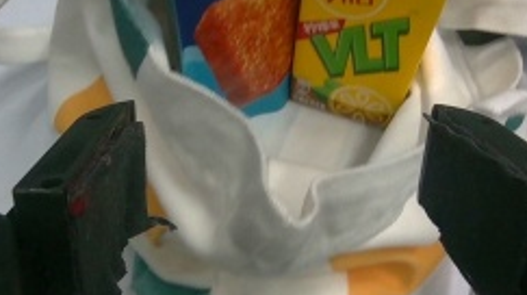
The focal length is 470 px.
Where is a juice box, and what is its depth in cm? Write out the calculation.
Location: (369, 14)
Endpoints: (302, 0), (430, 34)
Span in pixels = √((430 − 302)² + (34 − 0)²) = 132 px
Physical span ≈ 6.1 cm
Distance from the camera = focal length × physical span ÷ span in pixels = 470 × 6.1 ÷ 132 = 21.7 cm
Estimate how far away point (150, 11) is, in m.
0.173
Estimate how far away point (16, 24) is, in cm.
34.2
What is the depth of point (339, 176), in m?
0.145
